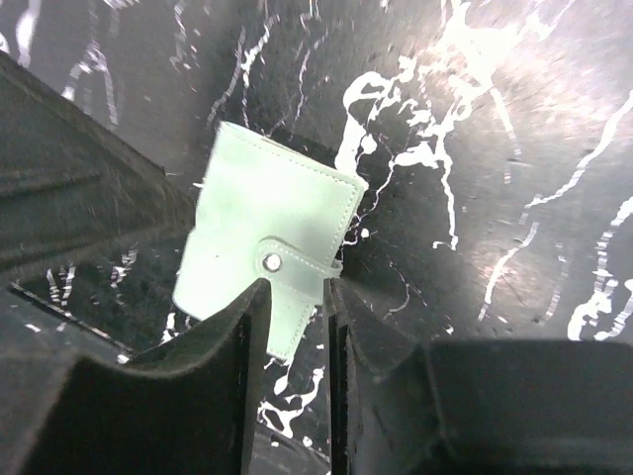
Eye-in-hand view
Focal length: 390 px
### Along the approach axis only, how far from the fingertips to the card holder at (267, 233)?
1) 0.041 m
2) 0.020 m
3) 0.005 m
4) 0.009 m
1

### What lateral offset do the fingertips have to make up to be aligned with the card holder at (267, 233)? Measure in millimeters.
15 mm left

